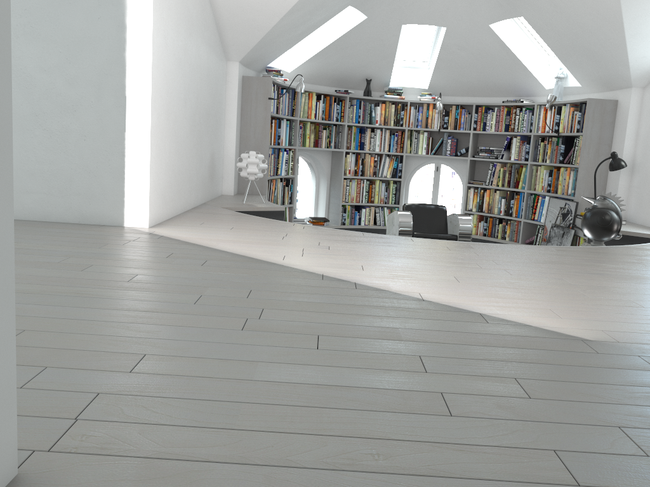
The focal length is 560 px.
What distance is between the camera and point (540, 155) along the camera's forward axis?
7.36m

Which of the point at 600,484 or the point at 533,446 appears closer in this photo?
the point at 600,484

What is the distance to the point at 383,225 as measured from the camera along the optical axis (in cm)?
849

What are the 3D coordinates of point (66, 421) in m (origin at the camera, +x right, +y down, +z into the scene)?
(-0.56, 0.42, 1.23)

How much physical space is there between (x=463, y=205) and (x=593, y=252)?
4693 millimetres

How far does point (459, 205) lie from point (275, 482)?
109ft

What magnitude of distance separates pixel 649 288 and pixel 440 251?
46.8 inches

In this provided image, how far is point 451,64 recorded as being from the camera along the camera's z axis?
7.82m

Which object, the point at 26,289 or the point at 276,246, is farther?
the point at 276,246

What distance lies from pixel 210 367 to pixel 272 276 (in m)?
1.12

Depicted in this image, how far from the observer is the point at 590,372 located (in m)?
1.71

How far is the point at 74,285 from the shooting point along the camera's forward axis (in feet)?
7.52

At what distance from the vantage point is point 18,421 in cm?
121

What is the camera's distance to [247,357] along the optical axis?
1.65 metres

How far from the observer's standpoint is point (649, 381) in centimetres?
167

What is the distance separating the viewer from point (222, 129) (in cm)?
616

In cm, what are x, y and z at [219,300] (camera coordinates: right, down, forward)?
(-41, 29, 221)

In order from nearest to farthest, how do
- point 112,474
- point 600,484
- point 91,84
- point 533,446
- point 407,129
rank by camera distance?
point 112,474 < point 600,484 < point 533,446 < point 91,84 < point 407,129

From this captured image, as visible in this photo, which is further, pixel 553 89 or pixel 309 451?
pixel 553 89

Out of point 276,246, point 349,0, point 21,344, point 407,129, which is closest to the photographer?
point 21,344

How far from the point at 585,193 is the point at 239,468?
646cm

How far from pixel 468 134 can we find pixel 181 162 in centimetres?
512

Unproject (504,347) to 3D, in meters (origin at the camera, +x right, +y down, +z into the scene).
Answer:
(0.60, 0.40, 1.89)
